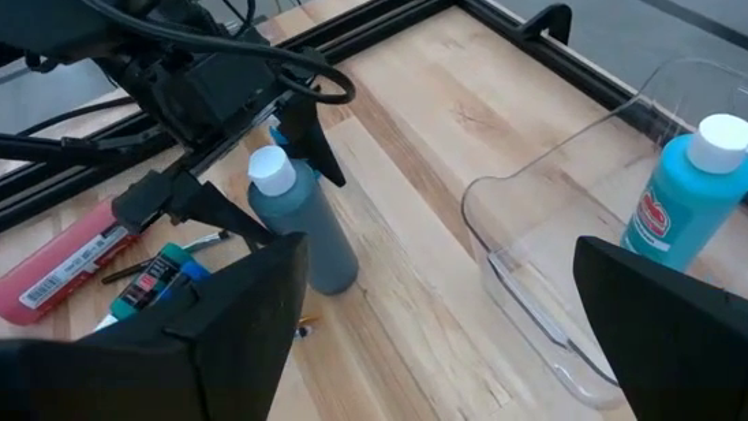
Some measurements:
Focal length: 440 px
If the box drawn around the grey bottle located at (290, 204) is expanded until it covers the blue bottle located at (703, 179) too, which vertical edge of the box stays where it was, the left or right one?
left

To drag the blue bottle located at (703, 179) toward the centre of the photo, which way should it be pulled, right or left?
left

Counting objects from the left edge of the photo, would the grey bottle located at (290, 204) be counted before the white cap located at (721, 145)?
yes

